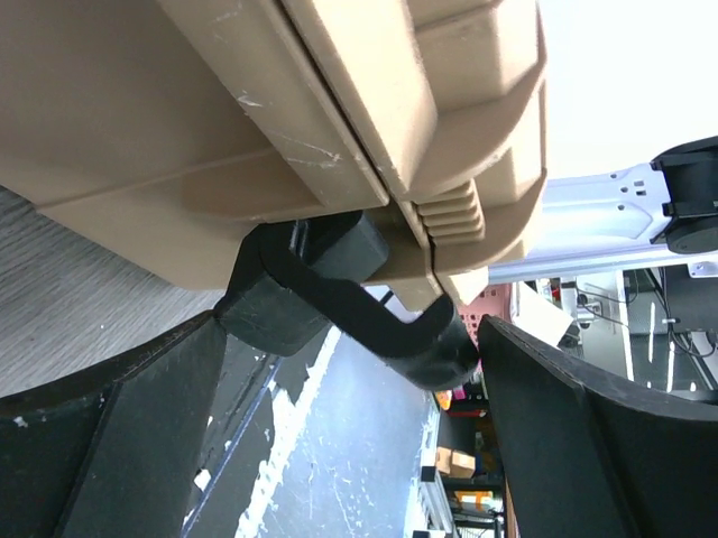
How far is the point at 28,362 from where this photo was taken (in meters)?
0.190

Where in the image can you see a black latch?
(359, 297)

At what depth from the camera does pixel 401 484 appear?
646 mm

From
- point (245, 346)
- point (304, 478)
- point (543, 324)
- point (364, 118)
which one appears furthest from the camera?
point (543, 324)

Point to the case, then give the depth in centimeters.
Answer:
[226, 111], 12.0 centimeters

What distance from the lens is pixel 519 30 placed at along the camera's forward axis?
10.4cm

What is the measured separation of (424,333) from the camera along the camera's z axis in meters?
0.118

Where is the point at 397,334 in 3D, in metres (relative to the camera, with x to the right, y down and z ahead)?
(0.010, 0.017, 0.119)

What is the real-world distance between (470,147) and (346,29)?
0.047 metres

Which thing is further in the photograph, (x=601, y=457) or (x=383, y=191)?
(x=383, y=191)

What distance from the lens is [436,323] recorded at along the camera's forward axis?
0.119 metres

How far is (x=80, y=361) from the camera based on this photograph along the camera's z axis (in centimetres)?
21.2

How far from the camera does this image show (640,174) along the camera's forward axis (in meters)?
0.420

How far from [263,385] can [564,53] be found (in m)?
0.617

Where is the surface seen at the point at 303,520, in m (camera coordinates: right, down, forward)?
(-0.049, 0.217, 0.378)

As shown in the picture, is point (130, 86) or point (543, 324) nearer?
point (130, 86)

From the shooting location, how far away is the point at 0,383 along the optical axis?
0.587 feet

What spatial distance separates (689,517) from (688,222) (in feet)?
1.416

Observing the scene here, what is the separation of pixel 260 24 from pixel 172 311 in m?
0.232
